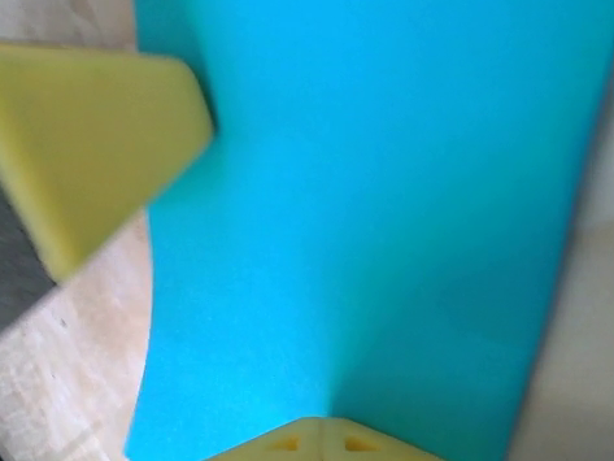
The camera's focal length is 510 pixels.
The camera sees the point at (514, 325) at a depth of 6.3 cm.
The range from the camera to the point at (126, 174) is 7.5 cm.
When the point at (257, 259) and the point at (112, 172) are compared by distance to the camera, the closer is the point at (112, 172).
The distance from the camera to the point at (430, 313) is 7.1 cm.
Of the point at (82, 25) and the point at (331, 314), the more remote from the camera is the point at (82, 25).
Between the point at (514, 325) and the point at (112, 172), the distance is 5.8 cm.
